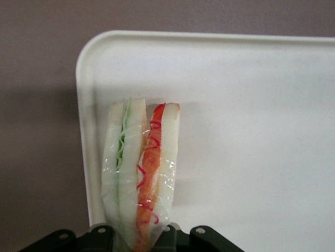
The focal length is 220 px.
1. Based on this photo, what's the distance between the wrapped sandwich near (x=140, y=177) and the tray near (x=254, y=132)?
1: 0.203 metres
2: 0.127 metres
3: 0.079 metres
2
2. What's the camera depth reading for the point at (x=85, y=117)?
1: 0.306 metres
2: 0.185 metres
2
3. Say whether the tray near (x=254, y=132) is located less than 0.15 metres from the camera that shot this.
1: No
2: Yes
1
